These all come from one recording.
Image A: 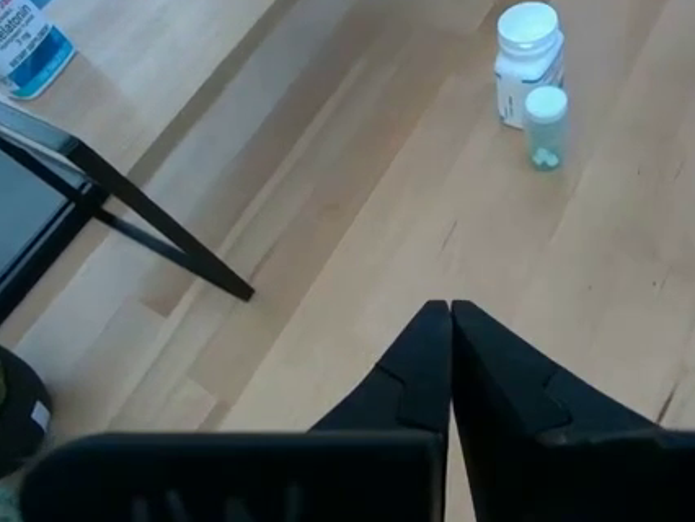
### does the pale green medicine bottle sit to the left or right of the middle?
right

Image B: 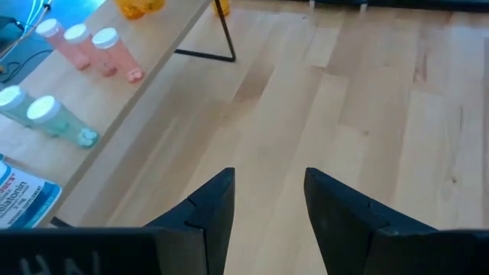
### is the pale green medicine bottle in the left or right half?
left

